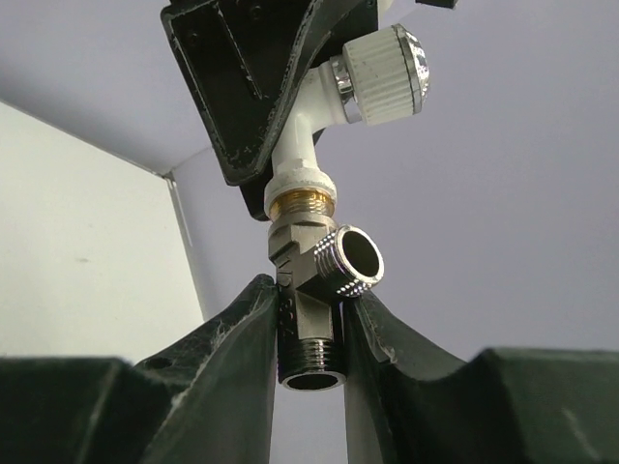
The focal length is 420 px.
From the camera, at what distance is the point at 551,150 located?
672 mm

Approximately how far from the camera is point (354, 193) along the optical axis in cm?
81.8

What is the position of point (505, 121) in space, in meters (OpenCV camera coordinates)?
(0.341, -0.193, 0.715)

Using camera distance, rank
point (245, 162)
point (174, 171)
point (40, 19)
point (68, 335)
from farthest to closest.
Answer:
point (174, 171) > point (40, 19) > point (68, 335) > point (245, 162)

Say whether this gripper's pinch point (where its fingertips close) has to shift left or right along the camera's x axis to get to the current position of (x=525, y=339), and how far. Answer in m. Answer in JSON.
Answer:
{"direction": "right", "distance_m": 0.335}

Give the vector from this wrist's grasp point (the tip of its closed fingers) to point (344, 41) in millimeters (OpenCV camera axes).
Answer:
(18, -116, 64)

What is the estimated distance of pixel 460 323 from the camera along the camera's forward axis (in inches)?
26.94

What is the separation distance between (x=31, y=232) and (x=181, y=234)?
36.4 centimetres

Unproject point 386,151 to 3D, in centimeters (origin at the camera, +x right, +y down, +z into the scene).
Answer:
(14.9, -15.7, 80.6)

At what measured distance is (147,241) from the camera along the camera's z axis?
809 millimetres

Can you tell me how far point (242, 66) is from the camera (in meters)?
0.168

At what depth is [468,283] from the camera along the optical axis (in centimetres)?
69.0

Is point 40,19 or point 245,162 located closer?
point 245,162

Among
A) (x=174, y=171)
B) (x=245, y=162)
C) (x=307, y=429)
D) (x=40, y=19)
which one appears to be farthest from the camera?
(x=174, y=171)

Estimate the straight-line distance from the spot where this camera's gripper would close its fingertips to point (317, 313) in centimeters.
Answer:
3.0

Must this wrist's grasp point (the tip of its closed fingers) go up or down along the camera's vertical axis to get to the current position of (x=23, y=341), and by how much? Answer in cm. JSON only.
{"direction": "down", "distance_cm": 11.5}

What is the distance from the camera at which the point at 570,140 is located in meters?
0.663

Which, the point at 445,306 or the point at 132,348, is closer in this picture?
the point at 132,348

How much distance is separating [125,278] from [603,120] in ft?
2.698

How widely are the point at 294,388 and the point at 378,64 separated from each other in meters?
0.122

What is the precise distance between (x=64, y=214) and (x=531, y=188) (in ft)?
2.468

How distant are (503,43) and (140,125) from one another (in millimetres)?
733

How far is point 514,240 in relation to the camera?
2.204 feet

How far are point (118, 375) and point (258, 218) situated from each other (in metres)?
0.145

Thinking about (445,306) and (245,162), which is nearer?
(245,162)

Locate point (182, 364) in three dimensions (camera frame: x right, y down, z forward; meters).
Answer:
(-0.021, 0.022, 0.071)

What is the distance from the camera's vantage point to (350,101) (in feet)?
0.553
